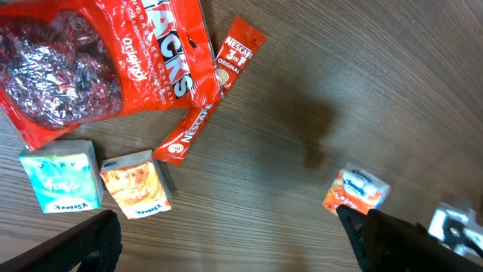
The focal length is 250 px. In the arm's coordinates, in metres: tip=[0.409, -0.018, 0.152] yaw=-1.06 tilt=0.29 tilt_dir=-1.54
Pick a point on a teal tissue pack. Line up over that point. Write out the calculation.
Teal tissue pack: pixel (61, 165)
Where the gripper would land: (199, 85)
Offset right in the image ≈ -0.127 m
Offset up in the image ≈ -0.058 m
Image right, in the arm's axes = (cos(yaw), sin(yaw)) = (cos(-1.06), sin(-1.06)) = (0.489, -0.872)
Image up, in the arm's axes = (-sin(yaw), cos(yaw)) = (0.872, 0.489)
Move = offset right × image right + offset up × image up = -0.127 × (0.489, -0.872) + (-0.058) × (0.872, 0.489) = (-0.113, 0.082) m
Target = tip + move = (0.409, -0.018) + (-0.113, 0.082) = (0.296, 0.064) m
Distance to move = √((-0.113)² + 0.082²) = 0.140 m
Lined up before the move (within 0.02 m)? 0.140 ≥ 0.02, so no
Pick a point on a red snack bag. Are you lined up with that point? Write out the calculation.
Red snack bag: pixel (101, 61)
Where the gripper would land: (199, 85)
Offset right in the image ≈ -0.065 m
Offset up in the image ≈ 0.031 m
Image right, in the arm's axes = (cos(yaw), sin(yaw)) = (cos(-1.06), sin(-1.06)) = (0.489, -0.872)
Image up, in the arm's axes = (-sin(yaw), cos(yaw)) = (0.872, 0.489)
Move = offset right × image right + offset up × image up = -0.065 × (0.489, -0.872) + 0.031 × (0.872, 0.489) = (-0.005, 0.072) m
Target = tip + move = (0.409, -0.018) + (-0.005, 0.072) = (0.404, 0.054) m
Distance to move = √((-0.005)² + 0.072²) = 0.072 m
Lined up (within 0.02 m)? 0.072 ≥ 0.02, so no
